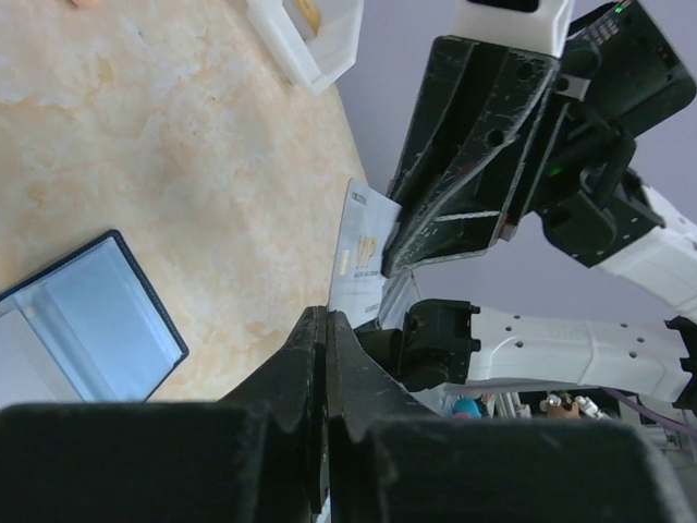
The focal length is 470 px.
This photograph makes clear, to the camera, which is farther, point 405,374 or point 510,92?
point 405,374

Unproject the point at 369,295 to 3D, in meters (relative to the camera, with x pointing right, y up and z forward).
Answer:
(0.009, -0.016, 0.217)

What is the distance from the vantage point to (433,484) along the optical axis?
0.099 ft

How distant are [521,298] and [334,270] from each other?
0.68 m

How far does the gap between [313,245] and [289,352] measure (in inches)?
17.58

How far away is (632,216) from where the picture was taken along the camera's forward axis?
328mm

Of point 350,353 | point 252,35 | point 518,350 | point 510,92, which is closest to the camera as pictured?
point 350,353

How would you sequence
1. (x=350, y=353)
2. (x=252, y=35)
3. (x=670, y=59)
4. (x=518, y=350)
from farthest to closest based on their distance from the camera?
1. (x=252, y=35)
2. (x=518, y=350)
3. (x=670, y=59)
4. (x=350, y=353)

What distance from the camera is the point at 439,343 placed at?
18.88 inches

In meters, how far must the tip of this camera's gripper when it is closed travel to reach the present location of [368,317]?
0.08

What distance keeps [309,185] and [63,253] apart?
33.1 cm

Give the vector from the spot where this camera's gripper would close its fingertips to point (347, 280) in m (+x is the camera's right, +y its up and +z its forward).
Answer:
(0.008, 0.012, 0.043)

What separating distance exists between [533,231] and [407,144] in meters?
0.57

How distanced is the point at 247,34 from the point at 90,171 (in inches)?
11.17

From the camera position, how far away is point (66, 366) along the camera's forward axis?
0.25 m

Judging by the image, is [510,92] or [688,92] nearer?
[510,92]

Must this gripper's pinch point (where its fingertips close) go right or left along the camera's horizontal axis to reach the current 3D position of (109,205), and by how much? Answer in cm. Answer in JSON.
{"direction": "left", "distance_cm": 15.2}

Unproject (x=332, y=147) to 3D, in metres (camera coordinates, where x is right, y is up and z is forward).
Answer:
(-0.023, 0.157, 0.649)

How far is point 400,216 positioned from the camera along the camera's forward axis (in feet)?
0.72

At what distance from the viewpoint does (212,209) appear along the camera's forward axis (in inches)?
15.73

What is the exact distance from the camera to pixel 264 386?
0.276 ft

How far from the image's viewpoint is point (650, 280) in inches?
14.62

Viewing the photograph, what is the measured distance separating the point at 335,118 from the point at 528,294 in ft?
1.38

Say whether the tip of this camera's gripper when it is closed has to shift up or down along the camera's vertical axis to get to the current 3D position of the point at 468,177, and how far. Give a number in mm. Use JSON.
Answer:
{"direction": "up", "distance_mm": 58}

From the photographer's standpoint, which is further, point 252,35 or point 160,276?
point 252,35

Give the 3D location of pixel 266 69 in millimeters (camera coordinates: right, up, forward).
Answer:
(-93, 216, 524)

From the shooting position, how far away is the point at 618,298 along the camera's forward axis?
738 millimetres
